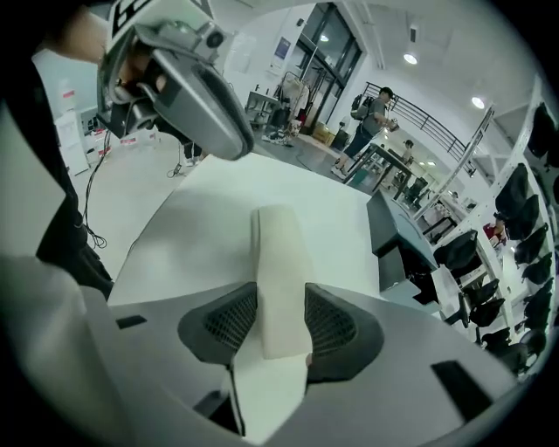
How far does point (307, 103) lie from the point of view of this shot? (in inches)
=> about 126.0 in
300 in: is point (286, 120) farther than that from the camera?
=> no
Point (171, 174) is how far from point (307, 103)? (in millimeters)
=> about 4171 mm
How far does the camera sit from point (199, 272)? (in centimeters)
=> about 12.3 cm
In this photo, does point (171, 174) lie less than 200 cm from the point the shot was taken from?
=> yes
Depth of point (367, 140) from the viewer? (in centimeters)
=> about 163.4 cm
